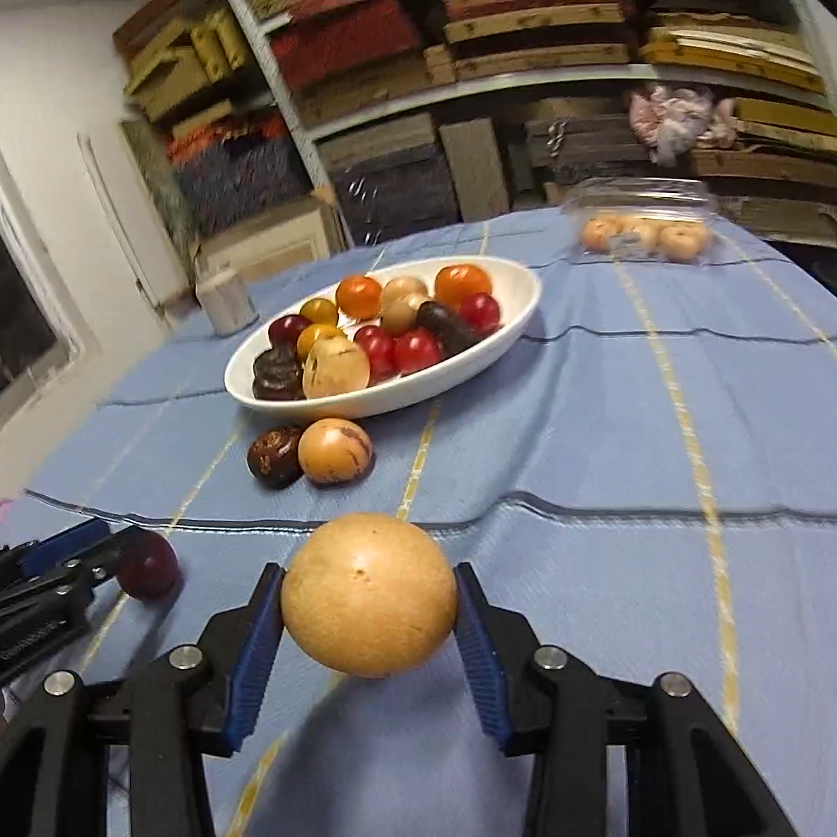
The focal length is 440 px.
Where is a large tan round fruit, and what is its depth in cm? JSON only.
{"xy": [367, 587], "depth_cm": 9.8}
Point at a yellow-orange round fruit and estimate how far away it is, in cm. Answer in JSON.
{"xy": [359, 293], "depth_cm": 37.6}
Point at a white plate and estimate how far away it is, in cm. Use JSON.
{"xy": [516, 286], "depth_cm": 31.0}
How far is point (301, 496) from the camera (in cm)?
24.9
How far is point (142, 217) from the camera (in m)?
1.312
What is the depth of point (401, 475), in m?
0.234
